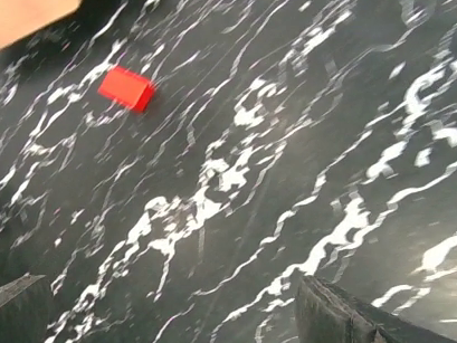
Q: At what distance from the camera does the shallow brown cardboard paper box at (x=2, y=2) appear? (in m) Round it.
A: Approximately 0.54 metres
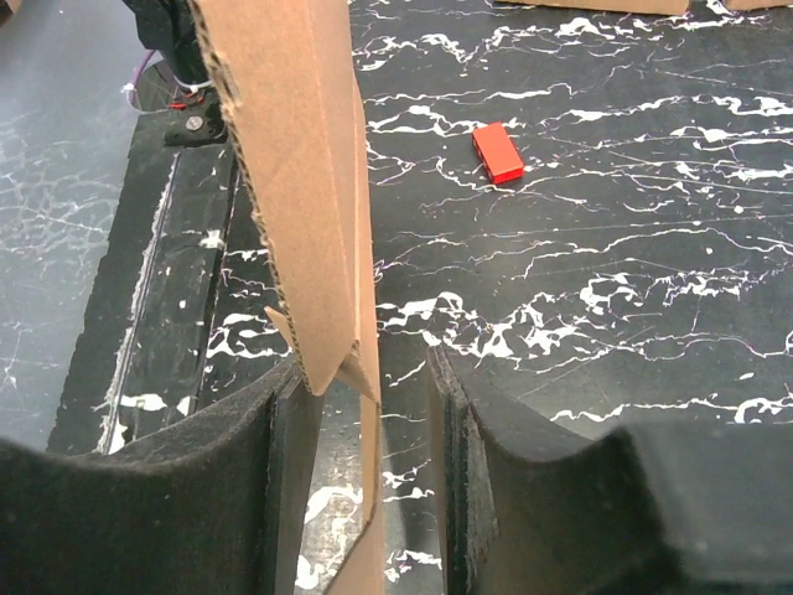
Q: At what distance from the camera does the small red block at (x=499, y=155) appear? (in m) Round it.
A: Approximately 0.44 metres
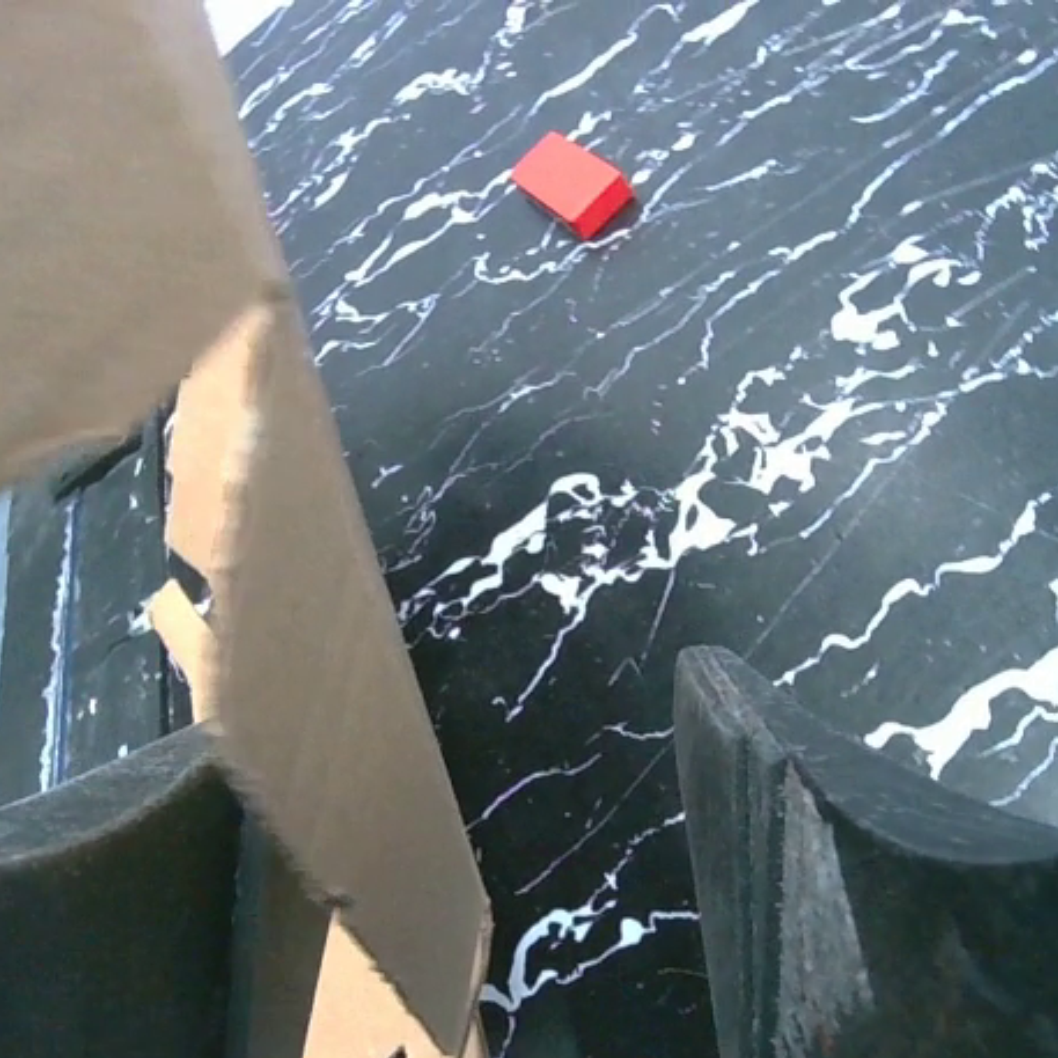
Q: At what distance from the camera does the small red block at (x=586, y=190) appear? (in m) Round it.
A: Approximately 0.37 metres
